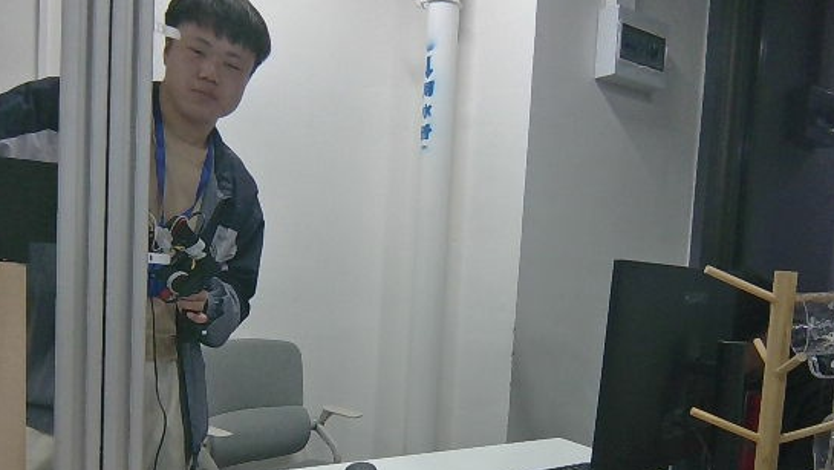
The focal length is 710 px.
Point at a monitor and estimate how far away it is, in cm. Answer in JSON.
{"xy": [669, 360], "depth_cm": 108.2}
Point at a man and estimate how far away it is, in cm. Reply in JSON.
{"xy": [202, 189], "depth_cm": 145.0}
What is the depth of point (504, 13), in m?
2.467
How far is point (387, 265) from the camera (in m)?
2.939
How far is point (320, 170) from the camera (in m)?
2.728
